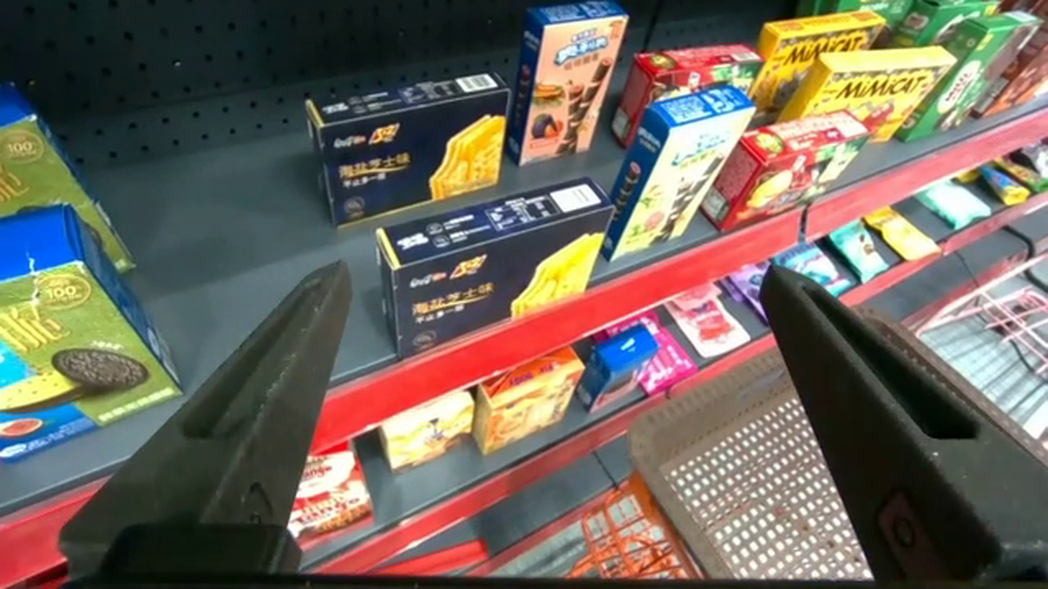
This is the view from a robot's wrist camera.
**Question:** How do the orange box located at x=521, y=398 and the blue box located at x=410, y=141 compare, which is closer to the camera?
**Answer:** the blue box

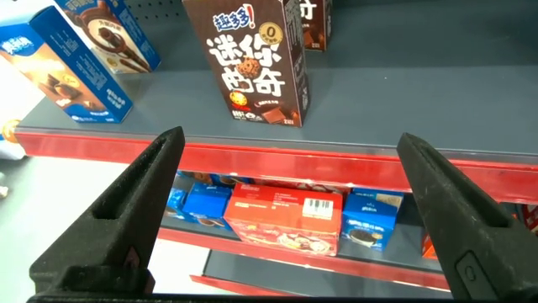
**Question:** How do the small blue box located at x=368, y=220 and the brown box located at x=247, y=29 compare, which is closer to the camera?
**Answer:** the brown box

